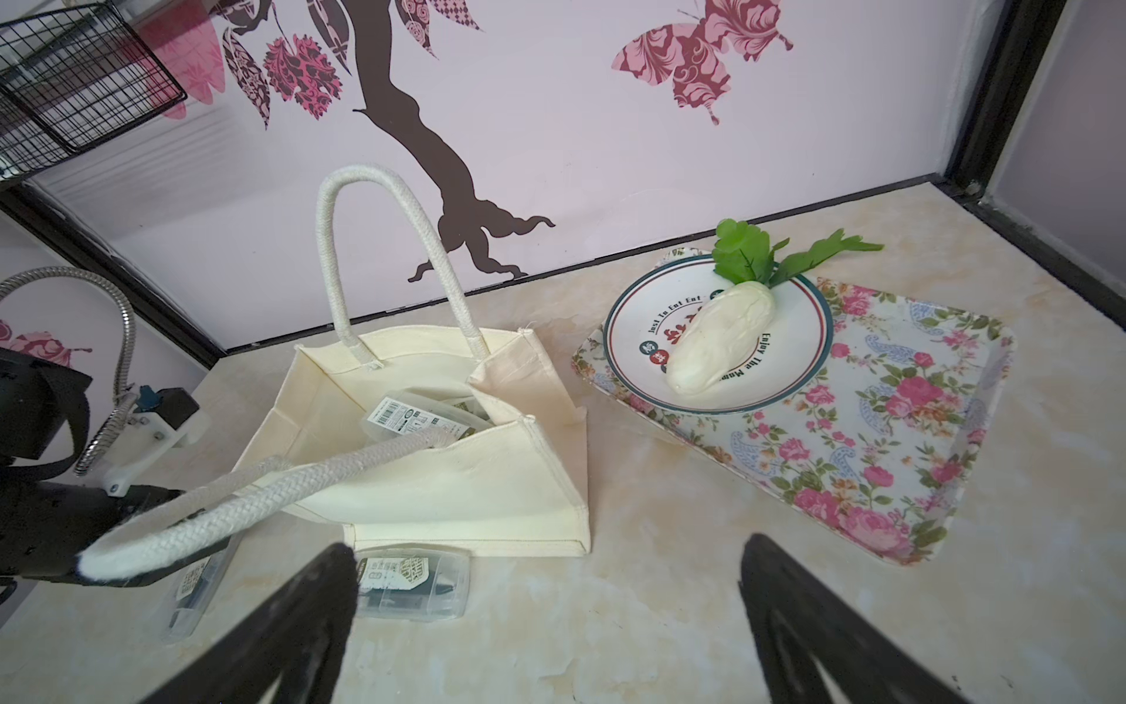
The estimate for the length of the white radish @ column 717, row 341 is 12.0 cm.
